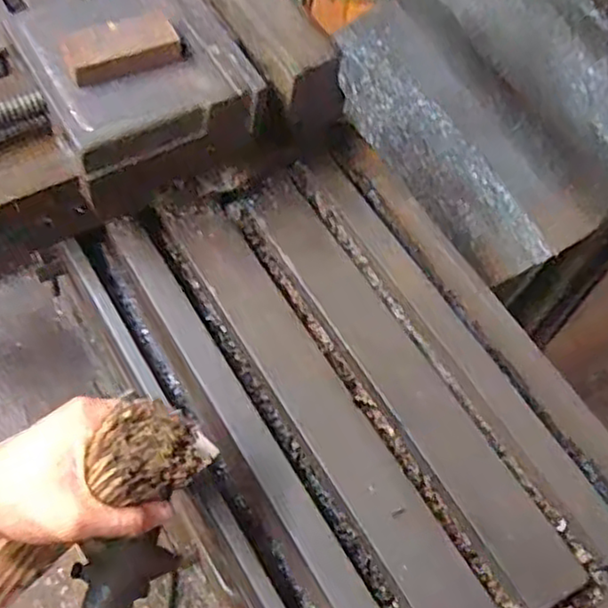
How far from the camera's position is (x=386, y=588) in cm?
45.2

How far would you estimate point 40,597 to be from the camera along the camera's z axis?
127.8cm

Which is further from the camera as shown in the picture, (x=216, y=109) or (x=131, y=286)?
(x=131, y=286)

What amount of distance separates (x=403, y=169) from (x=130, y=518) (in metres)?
0.57

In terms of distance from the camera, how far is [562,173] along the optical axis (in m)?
0.80

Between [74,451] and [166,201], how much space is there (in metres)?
0.23

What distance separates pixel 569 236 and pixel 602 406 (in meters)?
0.95

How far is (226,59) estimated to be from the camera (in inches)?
19.34

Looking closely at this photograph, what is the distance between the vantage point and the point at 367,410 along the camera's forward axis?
51.6 centimetres

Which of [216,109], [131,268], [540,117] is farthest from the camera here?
[540,117]

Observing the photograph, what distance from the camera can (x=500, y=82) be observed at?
82.6 centimetres

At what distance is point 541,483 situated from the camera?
19.87 inches

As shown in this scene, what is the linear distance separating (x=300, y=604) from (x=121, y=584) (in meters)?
0.15

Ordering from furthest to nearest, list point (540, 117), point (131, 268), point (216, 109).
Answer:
1. point (540, 117)
2. point (131, 268)
3. point (216, 109)

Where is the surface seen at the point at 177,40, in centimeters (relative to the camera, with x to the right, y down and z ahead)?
(-8.7, -17.5, 47.5)

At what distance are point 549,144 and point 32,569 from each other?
66.7 cm

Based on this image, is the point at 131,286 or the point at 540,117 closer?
the point at 131,286

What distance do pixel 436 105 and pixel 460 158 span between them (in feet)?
0.26

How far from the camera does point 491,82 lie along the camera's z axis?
2.737ft

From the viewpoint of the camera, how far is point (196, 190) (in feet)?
1.78

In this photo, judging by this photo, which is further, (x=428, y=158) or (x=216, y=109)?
(x=428, y=158)

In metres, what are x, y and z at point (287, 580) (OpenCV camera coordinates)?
(-0.012, 0.184, 0.458)

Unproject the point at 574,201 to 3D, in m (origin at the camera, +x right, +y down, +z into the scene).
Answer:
(0.283, -0.106, 0.797)
